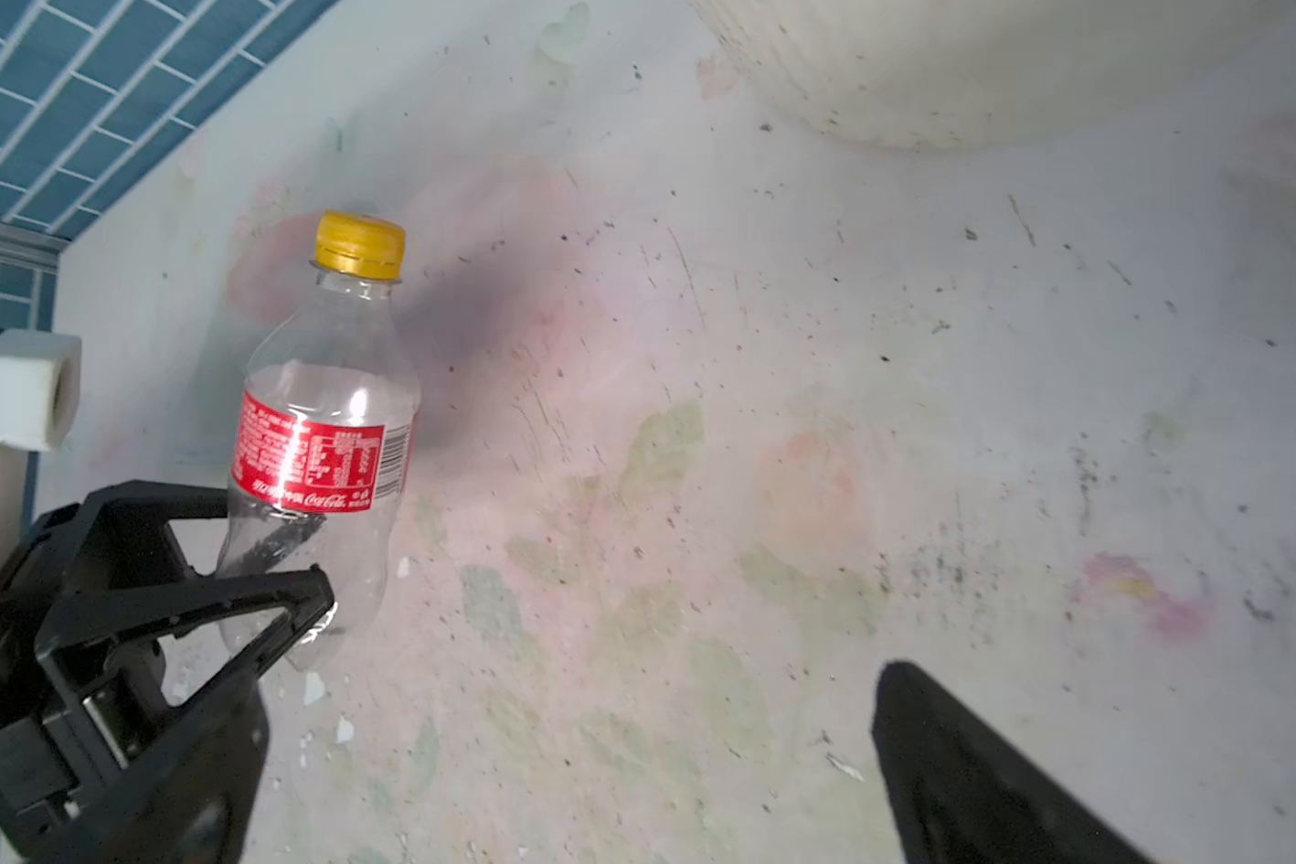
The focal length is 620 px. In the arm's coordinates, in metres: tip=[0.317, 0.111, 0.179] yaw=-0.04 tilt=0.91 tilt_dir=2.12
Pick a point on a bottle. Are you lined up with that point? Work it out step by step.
Bottle: at (332, 388)
Spot straight below the gripper: (823, 594)
Gap right in the picture ≈ -0.128 m
Gap up in the picture ≈ 0.067 m
Picture right, in the arm's axes = (cos(yaw), sin(yaw)) = (cos(-0.04), sin(-0.04)) = (0.999, -0.040)
Picture up, in the arm's axes = (-sin(yaw), cos(yaw)) = (0.040, 0.999)
Move = gap right × picture right + gap up × picture up = -0.128 × (0.999, -0.040) + 0.067 × (0.040, 0.999) = (-0.125, 0.072) m
Goal = tip + move = (0.317, 0.111) + (-0.125, 0.072) = (0.192, 0.183) m
Length of the move = √((-0.125)² + 0.072²) = 0.144 m
Lined up (within 0.02 m)? 0.144 ≥ 0.02, so no
